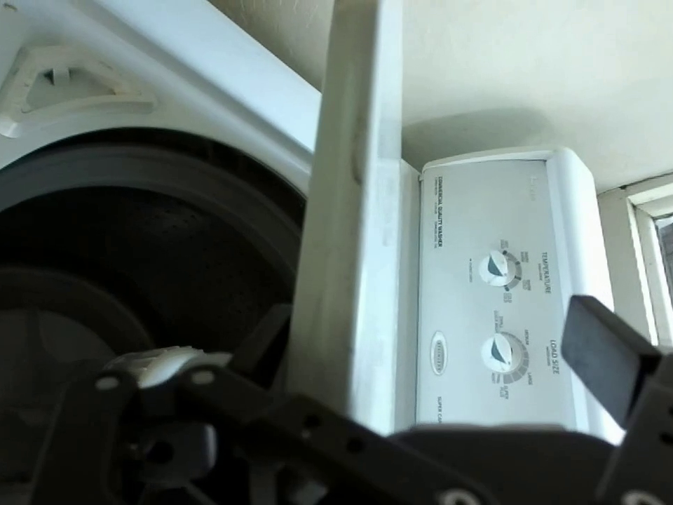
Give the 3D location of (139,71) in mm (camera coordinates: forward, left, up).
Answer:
(429, 165, 152)

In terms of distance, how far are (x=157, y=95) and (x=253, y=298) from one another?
0.429 meters

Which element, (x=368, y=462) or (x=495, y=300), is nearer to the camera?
(x=368, y=462)

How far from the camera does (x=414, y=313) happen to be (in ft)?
1.967

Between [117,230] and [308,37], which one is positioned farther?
[117,230]

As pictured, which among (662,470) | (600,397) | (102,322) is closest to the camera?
(662,470)

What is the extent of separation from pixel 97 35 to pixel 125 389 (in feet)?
1.295

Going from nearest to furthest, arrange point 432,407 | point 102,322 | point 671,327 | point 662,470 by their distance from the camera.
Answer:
point 662,470 < point 432,407 < point 671,327 < point 102,322

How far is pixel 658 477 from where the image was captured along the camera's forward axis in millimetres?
74

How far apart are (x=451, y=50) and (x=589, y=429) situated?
1.409 ft

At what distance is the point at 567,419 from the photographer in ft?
1.628

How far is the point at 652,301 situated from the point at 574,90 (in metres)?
0.330

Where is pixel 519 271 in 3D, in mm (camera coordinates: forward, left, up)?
(575, -203, -21)

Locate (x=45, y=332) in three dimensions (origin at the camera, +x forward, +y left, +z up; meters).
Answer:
(0.815, 0.466, -0.128)

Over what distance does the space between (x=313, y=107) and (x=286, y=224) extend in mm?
135

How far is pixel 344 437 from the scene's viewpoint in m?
0.084

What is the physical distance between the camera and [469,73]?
24.71 inches

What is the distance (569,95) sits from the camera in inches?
25.37

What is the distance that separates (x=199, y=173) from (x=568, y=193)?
0.416 m

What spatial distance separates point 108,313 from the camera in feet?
2.984

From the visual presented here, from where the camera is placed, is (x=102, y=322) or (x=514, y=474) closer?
(x=514, y=474)

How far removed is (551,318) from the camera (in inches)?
21.39

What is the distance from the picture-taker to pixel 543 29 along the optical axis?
0.562 m
